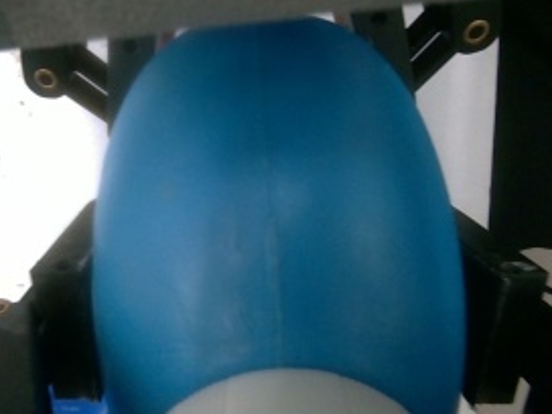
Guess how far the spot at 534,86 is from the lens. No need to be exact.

The depth is 34 cm.

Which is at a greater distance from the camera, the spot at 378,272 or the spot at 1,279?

That's the spot at 1,279.

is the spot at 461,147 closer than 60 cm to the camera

yes

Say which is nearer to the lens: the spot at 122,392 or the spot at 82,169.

The spot at 122,392 sits closer.

